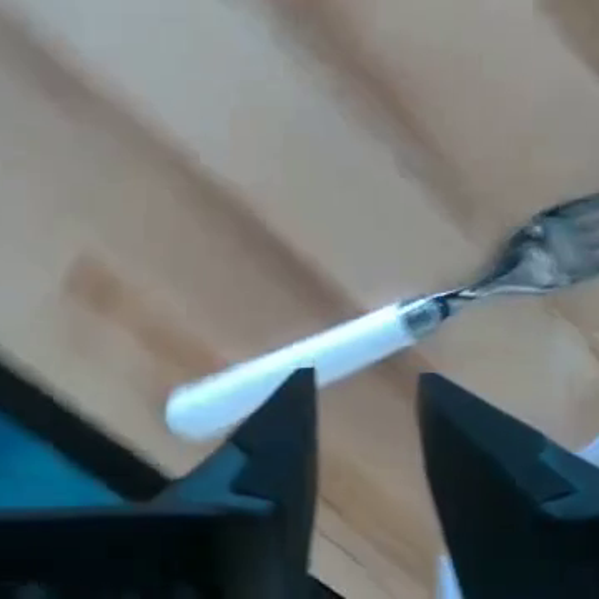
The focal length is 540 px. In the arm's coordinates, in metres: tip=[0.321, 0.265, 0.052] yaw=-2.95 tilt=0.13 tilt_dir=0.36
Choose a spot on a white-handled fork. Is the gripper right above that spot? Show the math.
White-handled fork: pixel (336, 346)
Spot straight below the gripper: (389, 293)
Error right in the image ≈ -0.015 m
Error up in the image ≈ -0.016 m
Image right, in the arm's axes = (cos(yaw), sin(yaw)) = (cos(-2.95), sin(-2.95)) = (-0.982, -0.190)
Image up, in the arm's axes = (-sin(yaw), cos(yaw)) = (0.190, -0.982)
Move = error right × image right + error up × image up = -0.015 × (-0.982, -0.190) + (-0.016) × (0.190, -0.982) = (0.012, 0.019) m
New position = tip + move = (0.321, 0.265) + (0.012, 0.019) = (0.333, 0.284) m
Length of the move = √(0.012² + 0.019²) = 0.022 m
Lined up (within 0.02 m)? 0.022 ≥ 0.02, so no
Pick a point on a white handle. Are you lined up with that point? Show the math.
White handle: pixel (203, 405)
Spot straight below the gripper: (389, 293)
Error right in the image ≈ -0.057 m
Error up in the image ≈ -0.039 m
Image right, in the arm's axes = (cos(yaw), sin(yaw)) = (cos(-2.95), sin(-2.95)) = (-0.982, -0.190)
Image up, in the arm's axes = (-sin(yaw), cos(yaw)) = (0.190, -0.982)
Move = error right × image right + error up × image up = -0.057 × (-0.982, -0.190) + (-0.039) × (0.190, -0.982) = (0.049, 0.049) m
New position = tip + move = (0.321, 0.265) + (0.049, 0.049) = (0.370, 0.314) m
Length of the move = √(0.049² + 0.049²) = 0.069 m
Lined up (within 0.02 m)? 0.069 ≥ 0.02, so no
